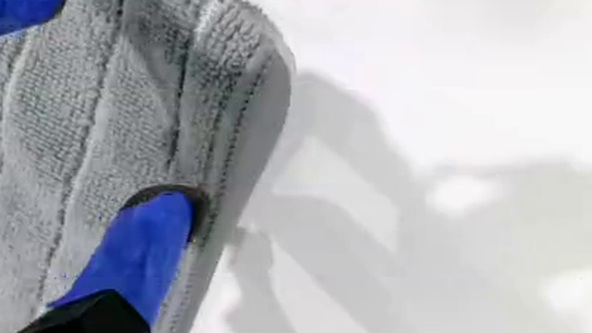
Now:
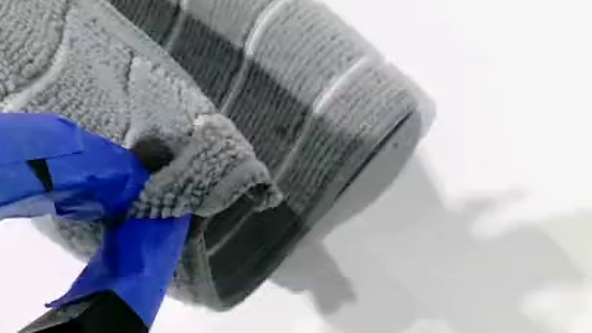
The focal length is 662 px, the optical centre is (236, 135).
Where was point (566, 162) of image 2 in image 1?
out of view
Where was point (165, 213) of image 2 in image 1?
moved
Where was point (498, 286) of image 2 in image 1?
out of view
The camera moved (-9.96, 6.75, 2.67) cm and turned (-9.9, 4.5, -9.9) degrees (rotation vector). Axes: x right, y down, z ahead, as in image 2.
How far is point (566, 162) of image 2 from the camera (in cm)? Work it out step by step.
In image 1: out of view, so can't triangulate
Depth ≈ 16.1 cm
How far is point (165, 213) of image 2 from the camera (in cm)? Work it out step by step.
In image 1: it moved, so can't triangulate
Depth ≈ 12.9 cm
